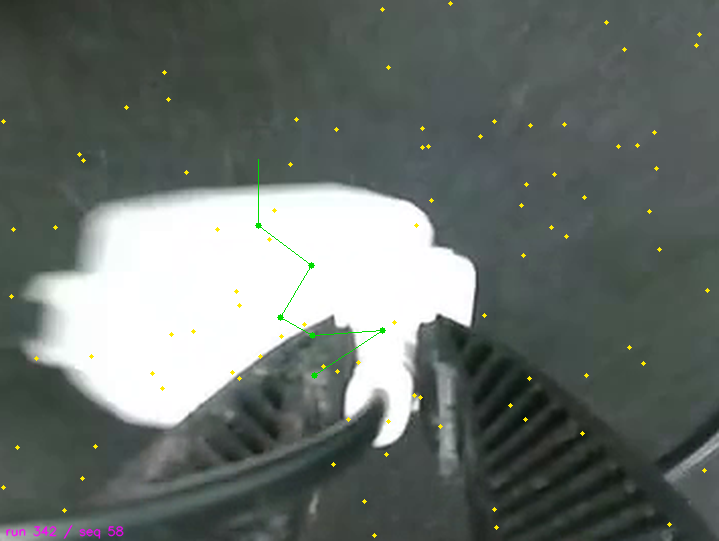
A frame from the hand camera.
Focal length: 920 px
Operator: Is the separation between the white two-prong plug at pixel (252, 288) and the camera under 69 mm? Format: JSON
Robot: {"result": false}
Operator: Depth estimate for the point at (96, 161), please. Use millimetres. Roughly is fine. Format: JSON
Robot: {"result_mm": 145}
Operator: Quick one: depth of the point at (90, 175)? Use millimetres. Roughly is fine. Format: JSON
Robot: {"result_mm": 146}
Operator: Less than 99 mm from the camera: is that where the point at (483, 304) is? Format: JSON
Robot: {"result": false}
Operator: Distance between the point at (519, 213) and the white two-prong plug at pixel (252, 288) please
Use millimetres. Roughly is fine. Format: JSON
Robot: {"result_mm": 49}
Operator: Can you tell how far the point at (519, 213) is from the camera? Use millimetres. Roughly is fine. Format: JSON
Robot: {"result_mm": 162}
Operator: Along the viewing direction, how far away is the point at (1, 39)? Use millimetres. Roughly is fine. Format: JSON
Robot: {"result_mm": 138}
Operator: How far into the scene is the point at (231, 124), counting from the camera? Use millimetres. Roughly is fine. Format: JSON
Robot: {"result_mm": 148}
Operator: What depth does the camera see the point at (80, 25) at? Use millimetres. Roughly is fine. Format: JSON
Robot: {"result_mm": 139}
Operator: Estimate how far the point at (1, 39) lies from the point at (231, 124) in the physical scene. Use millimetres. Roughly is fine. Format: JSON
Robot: {"result_mm": 34}
